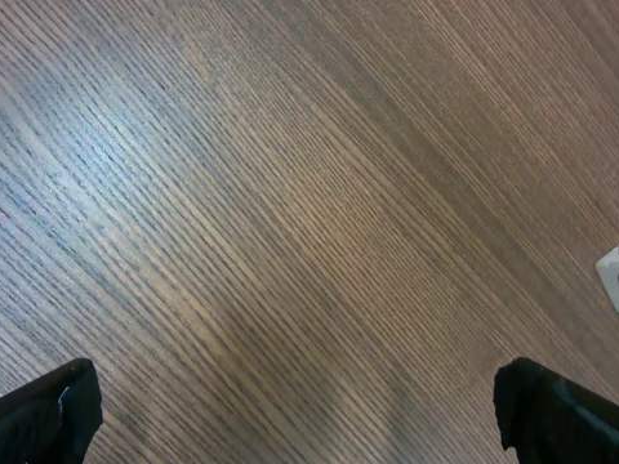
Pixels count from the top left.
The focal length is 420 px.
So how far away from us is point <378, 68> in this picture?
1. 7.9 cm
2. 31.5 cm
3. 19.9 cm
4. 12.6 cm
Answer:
3
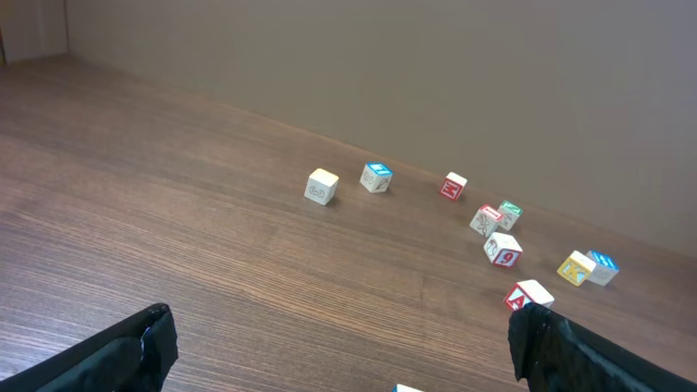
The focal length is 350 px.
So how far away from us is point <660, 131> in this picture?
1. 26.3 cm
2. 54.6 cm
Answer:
2
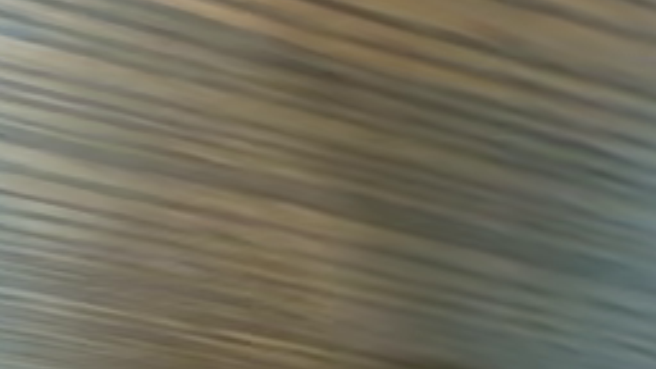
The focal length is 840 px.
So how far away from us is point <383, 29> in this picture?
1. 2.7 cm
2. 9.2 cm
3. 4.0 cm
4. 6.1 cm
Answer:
2
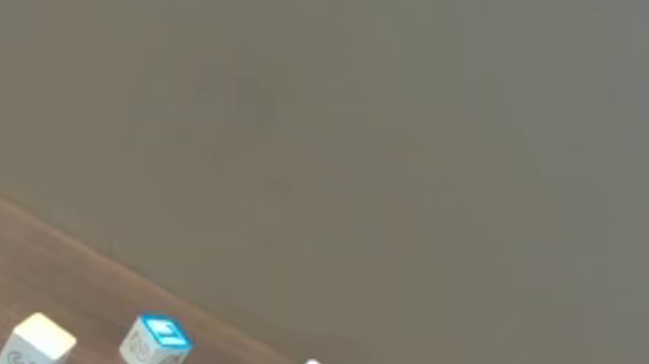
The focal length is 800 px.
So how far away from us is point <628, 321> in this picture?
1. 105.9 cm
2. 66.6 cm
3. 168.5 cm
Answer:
2
